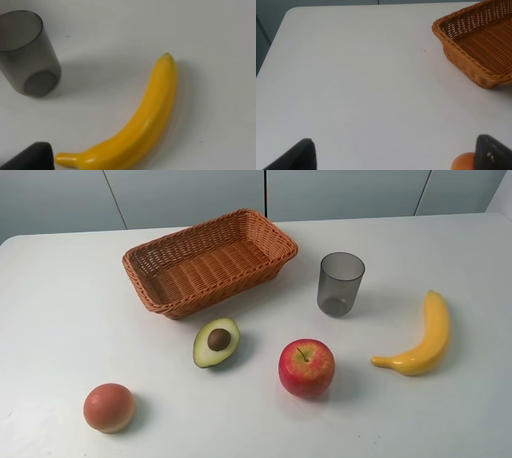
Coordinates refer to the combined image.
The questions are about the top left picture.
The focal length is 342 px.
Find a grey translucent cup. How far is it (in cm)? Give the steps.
Location: (24, 53)
Edge pixels: (7, 12), (41, 96)
Size in the image = sqrt((41 - 7)**2 + (96 - 12)**2) = 91 px
Actual size ~ 11.4 cm
Depth = focal length * actual size / size in the image = 342 * 11.4 / 91 = 42.8 cm
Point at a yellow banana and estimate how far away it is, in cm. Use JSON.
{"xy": [137, 121], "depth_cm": 38.8}
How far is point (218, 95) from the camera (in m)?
0.450
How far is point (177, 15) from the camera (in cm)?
55.7
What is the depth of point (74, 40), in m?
0.525
